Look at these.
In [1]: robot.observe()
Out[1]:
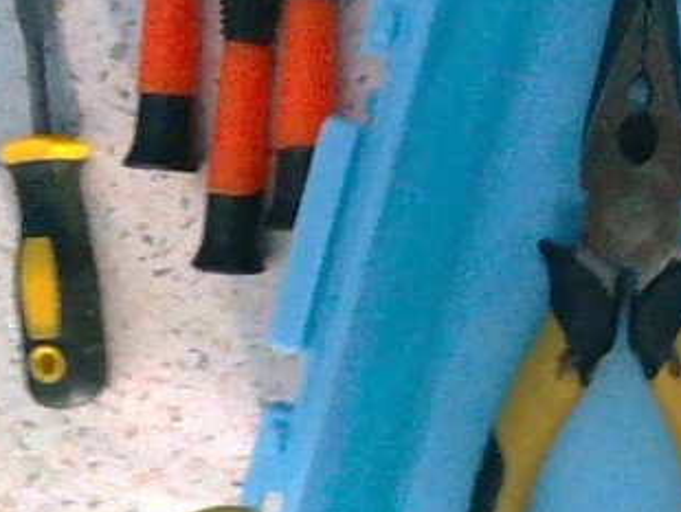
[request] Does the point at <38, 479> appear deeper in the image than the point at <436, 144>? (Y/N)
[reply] Y.
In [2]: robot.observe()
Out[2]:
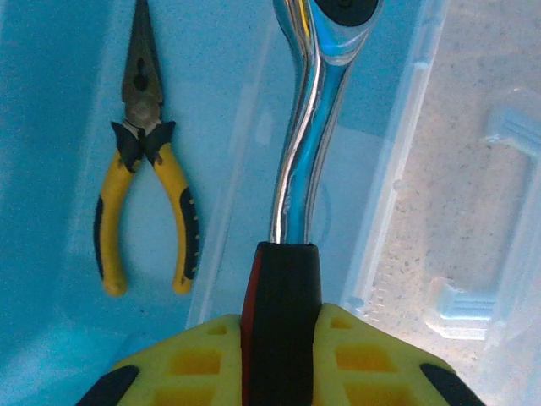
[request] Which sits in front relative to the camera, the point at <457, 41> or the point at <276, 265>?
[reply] The point at <276, 265>.
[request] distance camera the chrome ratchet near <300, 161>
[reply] ~9 cm.
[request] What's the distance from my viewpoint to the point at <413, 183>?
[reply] ~21 cm.
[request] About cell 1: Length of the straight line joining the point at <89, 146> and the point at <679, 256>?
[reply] ~13 cm.
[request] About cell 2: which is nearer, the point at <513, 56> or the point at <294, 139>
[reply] The point at <294, 139>.
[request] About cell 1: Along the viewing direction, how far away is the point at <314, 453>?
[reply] ~12 cm.
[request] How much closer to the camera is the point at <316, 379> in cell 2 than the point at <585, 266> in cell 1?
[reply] 10 cm.
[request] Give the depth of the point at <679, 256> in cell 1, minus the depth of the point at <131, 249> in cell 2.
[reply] -4 cm.
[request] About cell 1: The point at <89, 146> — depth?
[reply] ~21 cm.
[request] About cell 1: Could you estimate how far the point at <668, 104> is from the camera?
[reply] ~15 cm.
